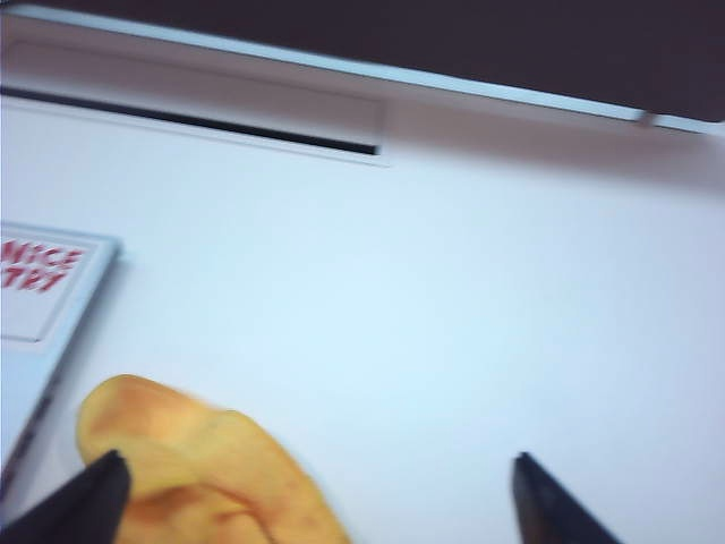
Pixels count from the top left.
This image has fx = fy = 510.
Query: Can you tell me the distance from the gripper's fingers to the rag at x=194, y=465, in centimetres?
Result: 17.2
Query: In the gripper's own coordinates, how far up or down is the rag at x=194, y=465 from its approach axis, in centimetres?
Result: 12.3 down
